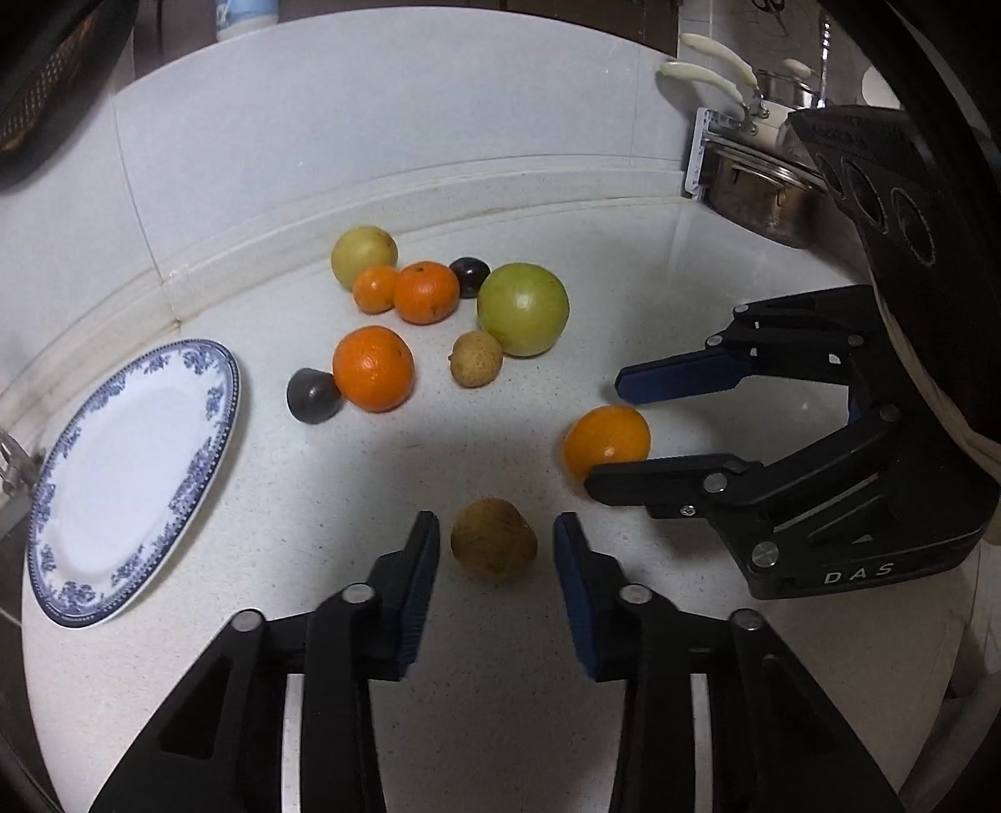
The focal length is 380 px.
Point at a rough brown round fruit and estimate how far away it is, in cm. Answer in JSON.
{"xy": [493, 546], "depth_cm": 11.2}
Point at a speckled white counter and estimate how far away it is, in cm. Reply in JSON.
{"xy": [438, 720], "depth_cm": 9.3}
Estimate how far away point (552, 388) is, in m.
0.191
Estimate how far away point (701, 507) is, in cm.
9.6
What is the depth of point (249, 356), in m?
0.216
